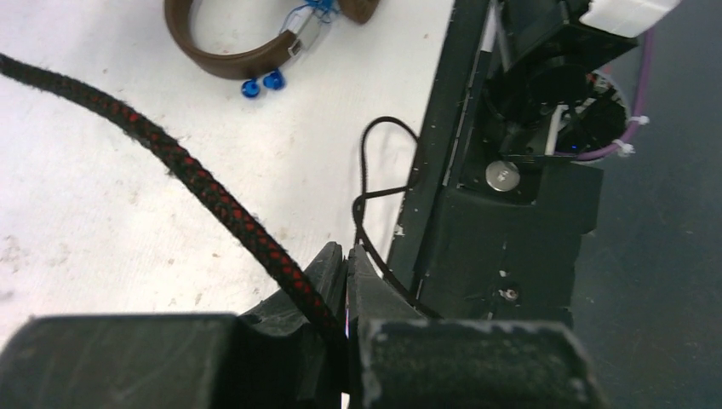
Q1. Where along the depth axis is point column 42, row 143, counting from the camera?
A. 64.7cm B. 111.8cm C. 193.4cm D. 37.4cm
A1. D. 37.4cm

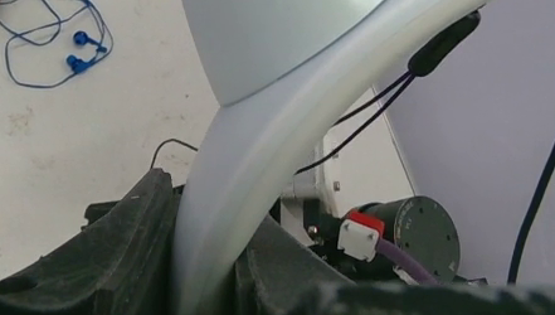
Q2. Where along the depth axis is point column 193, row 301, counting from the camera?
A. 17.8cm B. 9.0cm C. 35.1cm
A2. B. 9.0cm

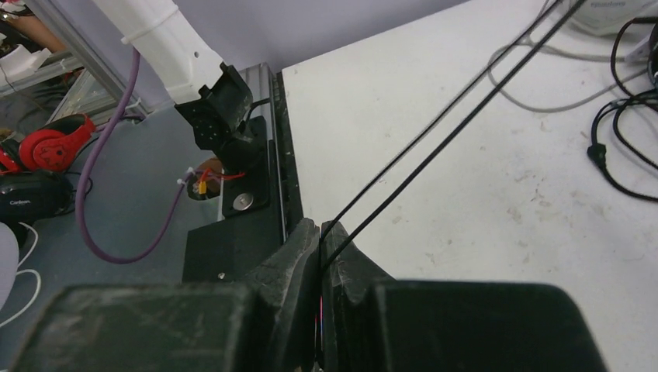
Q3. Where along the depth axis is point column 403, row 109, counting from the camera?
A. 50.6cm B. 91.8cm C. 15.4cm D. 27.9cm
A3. A. 50.6cm

